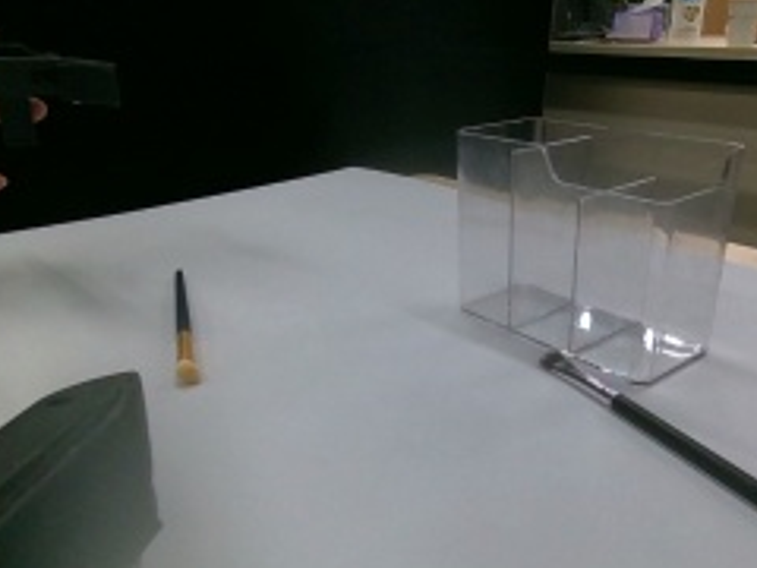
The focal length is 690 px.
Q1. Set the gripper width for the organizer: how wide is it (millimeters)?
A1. 129

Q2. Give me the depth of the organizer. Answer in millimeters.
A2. 293

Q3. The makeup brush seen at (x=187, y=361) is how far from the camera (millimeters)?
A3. 325

